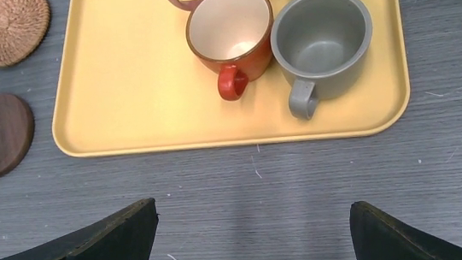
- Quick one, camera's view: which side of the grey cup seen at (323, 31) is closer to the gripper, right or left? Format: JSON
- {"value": "left"}
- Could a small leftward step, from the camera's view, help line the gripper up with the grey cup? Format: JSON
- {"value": "no"}
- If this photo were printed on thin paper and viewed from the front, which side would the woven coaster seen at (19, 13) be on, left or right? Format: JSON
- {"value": "left"}
